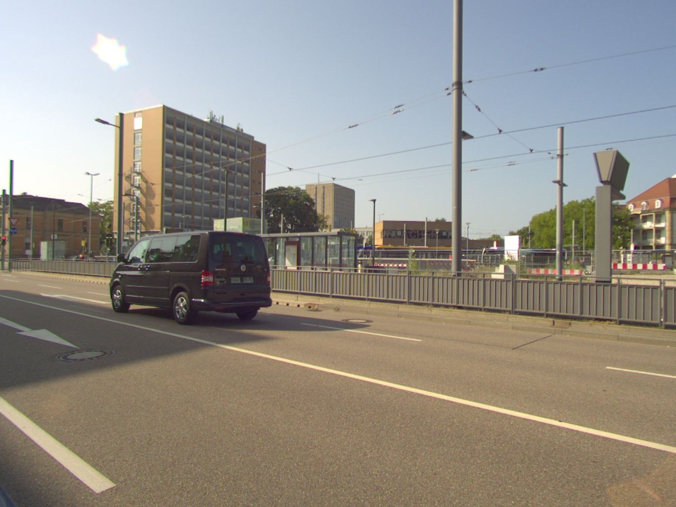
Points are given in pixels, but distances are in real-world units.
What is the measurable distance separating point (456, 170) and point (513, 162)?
411 inches

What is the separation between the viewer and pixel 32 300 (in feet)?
46.9

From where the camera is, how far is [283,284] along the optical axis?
9441 mm

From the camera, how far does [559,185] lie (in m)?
19.9

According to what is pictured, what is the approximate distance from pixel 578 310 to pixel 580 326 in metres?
0.35

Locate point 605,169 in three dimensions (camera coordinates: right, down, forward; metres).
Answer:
(5.69, -1.74, 9.68)

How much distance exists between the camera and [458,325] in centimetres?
1078

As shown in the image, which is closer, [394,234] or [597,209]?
[597,209]

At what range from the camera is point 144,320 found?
10.1 m

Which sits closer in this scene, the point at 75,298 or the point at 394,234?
the point at 75,298

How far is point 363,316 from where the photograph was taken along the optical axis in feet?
41.1

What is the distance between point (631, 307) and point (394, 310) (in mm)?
5568

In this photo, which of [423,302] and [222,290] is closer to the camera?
[222,290]

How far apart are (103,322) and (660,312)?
1119 cm

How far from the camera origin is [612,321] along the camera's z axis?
9450 mm

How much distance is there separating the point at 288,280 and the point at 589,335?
6205 mm

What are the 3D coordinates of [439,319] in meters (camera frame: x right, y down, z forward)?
(2.49, 1.57, 11.14)

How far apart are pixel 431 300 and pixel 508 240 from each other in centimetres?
3837

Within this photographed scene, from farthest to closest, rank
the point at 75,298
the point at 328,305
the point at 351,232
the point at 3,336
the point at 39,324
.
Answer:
the point at 351,232, the point at 75,298, the point at 328,305, the point at 39,324, the point at 3,336

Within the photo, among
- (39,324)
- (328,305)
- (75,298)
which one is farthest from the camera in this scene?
(75,298)

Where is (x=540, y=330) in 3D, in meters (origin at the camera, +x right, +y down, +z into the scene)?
(4.31, 1.58, 9.70)

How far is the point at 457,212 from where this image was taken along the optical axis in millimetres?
11749

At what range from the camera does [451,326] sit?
34.9 feet
